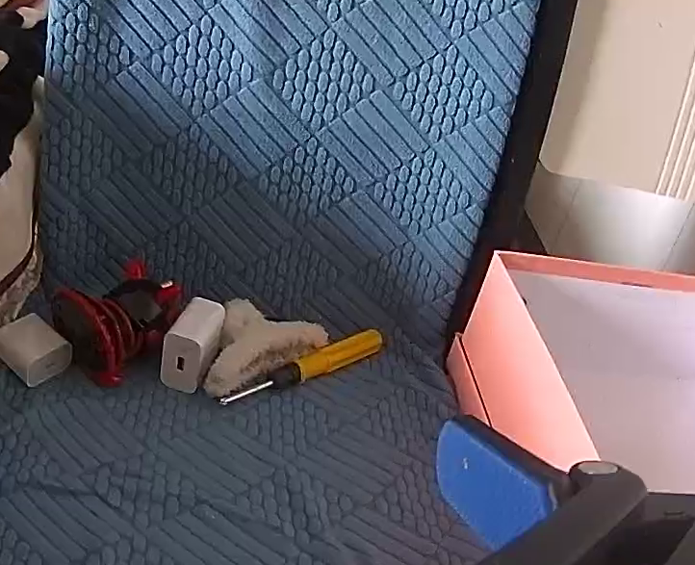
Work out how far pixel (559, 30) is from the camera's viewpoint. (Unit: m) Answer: 0.506
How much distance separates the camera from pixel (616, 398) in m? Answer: 0.643
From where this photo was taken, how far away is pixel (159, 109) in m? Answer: 0.521
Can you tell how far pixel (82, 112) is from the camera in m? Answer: 0.509
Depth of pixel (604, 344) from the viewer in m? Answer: 0.647
